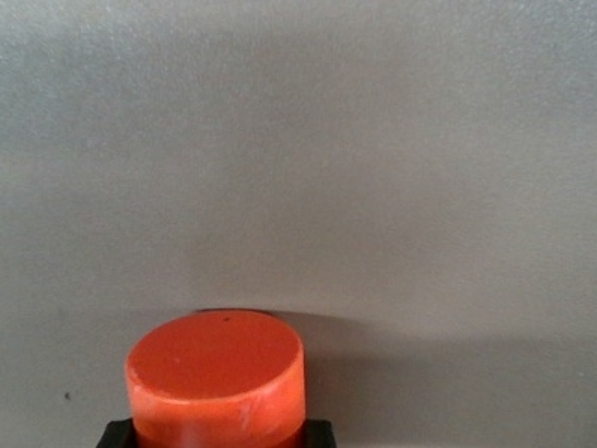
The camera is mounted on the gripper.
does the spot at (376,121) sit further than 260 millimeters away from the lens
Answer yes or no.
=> No
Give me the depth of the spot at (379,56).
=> About 142 millimeters
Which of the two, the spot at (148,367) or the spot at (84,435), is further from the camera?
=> The spot at (84,435)
